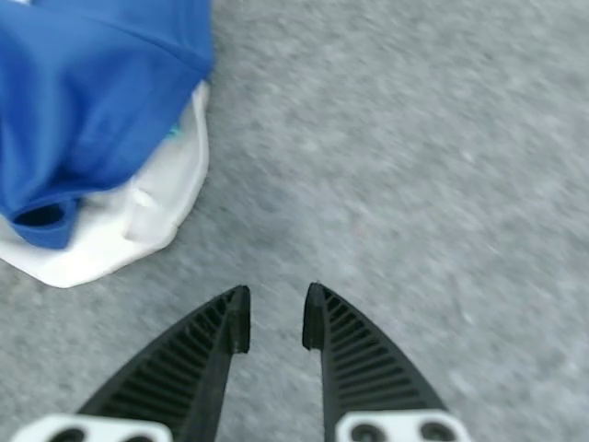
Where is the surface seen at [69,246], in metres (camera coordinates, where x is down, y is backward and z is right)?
(0.014, -0.195, -0.101)

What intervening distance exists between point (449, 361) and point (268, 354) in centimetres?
7.3

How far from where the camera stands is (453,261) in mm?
170

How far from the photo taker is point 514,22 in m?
0.19

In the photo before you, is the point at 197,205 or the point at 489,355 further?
the point at 197,205

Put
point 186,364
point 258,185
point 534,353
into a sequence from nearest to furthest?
point 186,364
point 534,353
point 258,185

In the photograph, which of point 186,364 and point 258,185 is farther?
point 258,185

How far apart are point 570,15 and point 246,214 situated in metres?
0.17

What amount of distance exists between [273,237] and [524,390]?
0.11 m

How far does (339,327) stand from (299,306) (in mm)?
73

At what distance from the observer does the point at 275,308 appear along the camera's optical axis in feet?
0.60

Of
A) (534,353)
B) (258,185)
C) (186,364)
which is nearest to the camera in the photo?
(186,364)

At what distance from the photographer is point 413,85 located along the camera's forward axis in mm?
189

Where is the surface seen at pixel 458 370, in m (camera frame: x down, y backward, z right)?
(0.060, -0.162, 0.066)

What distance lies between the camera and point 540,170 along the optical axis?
170mm

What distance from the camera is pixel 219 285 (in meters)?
0.19

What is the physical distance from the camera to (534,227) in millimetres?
167

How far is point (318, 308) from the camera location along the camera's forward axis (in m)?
0.12

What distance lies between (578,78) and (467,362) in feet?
0.41

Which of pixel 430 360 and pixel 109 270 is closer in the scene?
pixel 430 360

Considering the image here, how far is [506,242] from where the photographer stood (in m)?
0.17

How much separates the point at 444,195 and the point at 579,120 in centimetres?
6.2

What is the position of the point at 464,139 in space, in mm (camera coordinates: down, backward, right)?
(-32, -179, 75)
